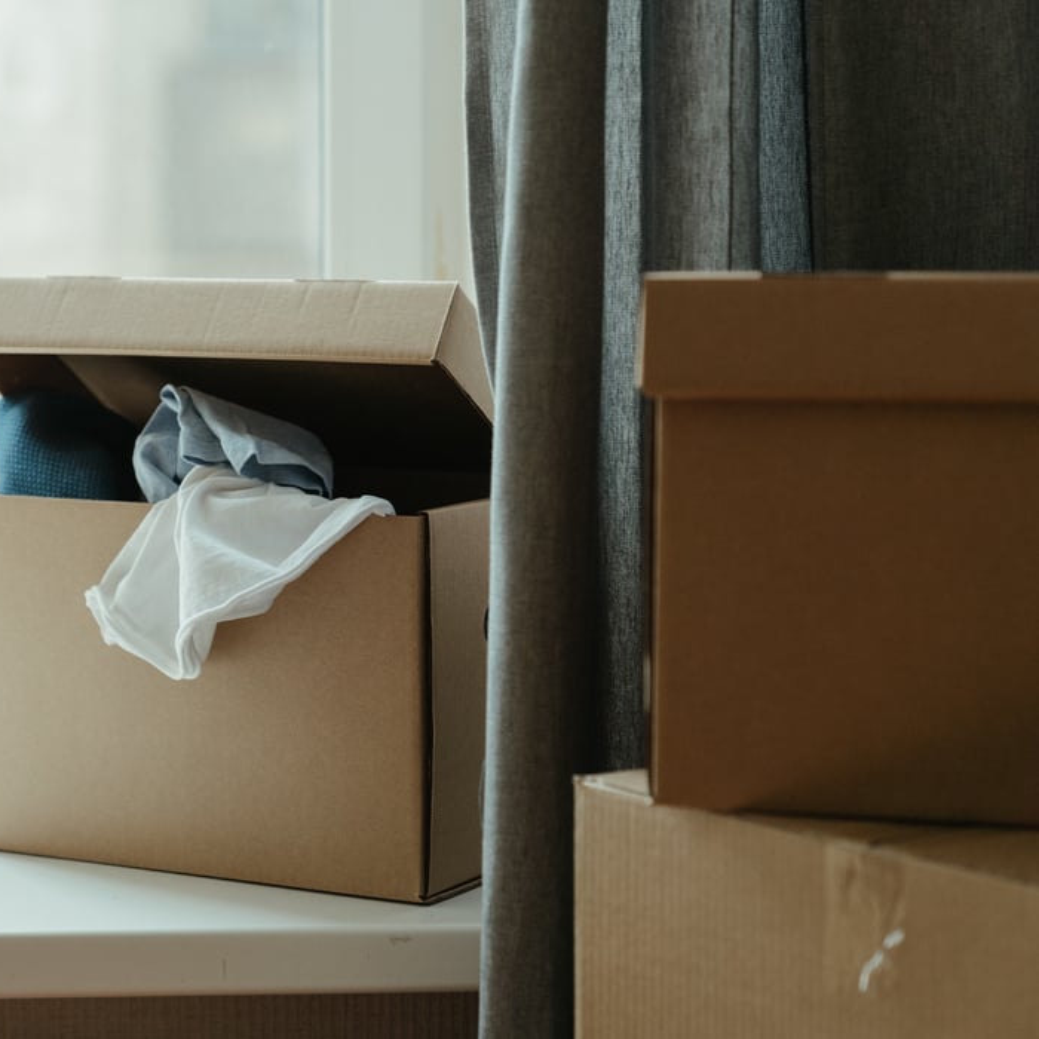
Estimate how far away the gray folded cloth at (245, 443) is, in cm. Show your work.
Edge pixels: (132, 459), (331, 456)
True size ≈ 13.3 cm
Size in the image = √((331 − 132)² + (459 − 456)²) = 199 px
Focal length ≈ 3420 px
Distance from the camera = focal length × true size / size in the image = 3420 × 13.3 / 199 = 228.6 cm
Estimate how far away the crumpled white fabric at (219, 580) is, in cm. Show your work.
Edge pixels: (163, 675), (376, 496)
True size ≈ 18.1 cm
Size in the image = √((376 − 163)² + (675 − 496)²) = 278 px
Distance from the camera = focal length × true size / size in the image = 3420 × 18.1 / 278 = 222.7 cm
